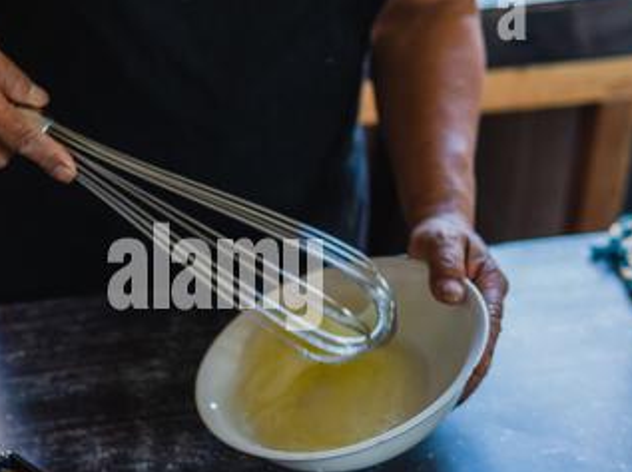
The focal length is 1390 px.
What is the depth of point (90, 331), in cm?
100.1
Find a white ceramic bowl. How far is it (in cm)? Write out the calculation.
Location: (415, 329)
Opposite edges: (206, 425), (487, 331)
Apparent size = √((487 − 206)² + (425 − 331)²) = 296 px
Physical size ≈ 18.4 cm
Distance = focal length × physical size ÷ apparent size = 1390 × 18.4 ÷ 296 = 86.4 cm
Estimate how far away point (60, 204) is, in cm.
109.0
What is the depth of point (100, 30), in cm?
100.9
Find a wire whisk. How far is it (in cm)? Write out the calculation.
Location: (244, 263)
Opposite edges: (36, 116), (391, 335)
Apparent size = √((391 − 36)² + (335 − 116)²) = 417 px
Physical size ≈ 27.9 cm
Distance = focal length × physical size ÷ apparent size = 1390 × 27.9 ÷ 417 = 93.0 cm
